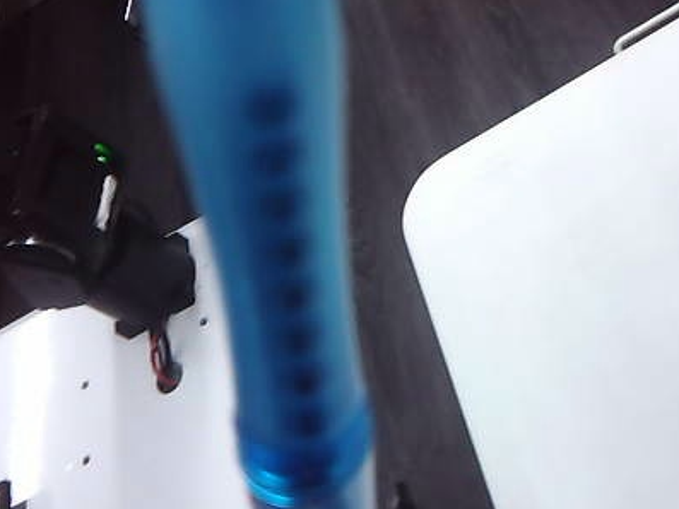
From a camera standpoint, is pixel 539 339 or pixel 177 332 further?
pixel 177 332

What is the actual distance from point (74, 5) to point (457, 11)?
1.469 meters

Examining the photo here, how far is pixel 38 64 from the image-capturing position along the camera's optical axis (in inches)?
99.61

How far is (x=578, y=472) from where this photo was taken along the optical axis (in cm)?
41.5

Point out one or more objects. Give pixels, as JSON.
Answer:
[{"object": "pen", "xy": [259, 163]}]

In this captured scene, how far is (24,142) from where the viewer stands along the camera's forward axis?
414 mm

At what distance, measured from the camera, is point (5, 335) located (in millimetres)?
663

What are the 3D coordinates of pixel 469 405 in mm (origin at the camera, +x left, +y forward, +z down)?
(-77, 464, 90)

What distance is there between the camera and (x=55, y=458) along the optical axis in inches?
22.78

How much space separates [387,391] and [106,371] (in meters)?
0.838

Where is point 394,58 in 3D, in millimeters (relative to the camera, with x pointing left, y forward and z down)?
(-121, 1708, -437)

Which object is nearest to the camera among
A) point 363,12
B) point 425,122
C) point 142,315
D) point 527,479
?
point 527,479

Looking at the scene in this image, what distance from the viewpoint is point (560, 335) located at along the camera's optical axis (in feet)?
1.482

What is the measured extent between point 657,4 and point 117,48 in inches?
61.70

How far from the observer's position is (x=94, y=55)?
7.795 ft

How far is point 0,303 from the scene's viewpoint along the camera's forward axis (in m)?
1.948

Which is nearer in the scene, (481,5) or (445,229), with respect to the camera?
(445,229)

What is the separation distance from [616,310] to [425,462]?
89.4cm
